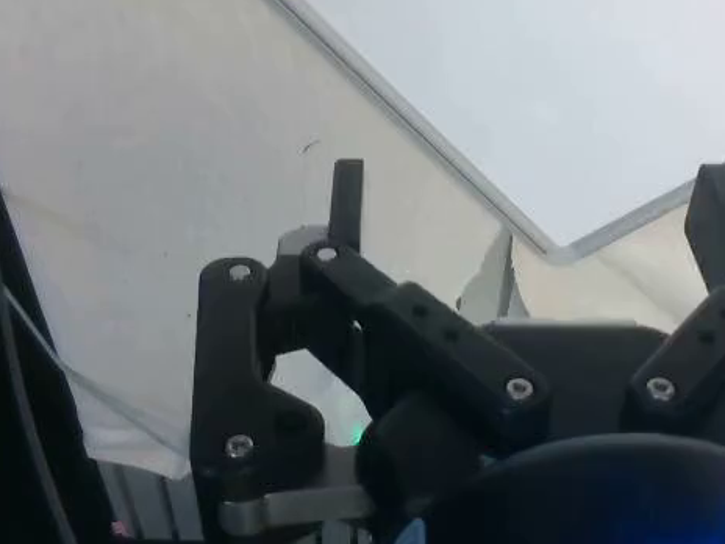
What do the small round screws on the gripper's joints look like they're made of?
Shiny metal
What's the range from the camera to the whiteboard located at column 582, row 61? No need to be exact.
about 589 mm
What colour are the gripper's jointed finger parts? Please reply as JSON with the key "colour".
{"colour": "black"}
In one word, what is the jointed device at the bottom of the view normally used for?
Grasping
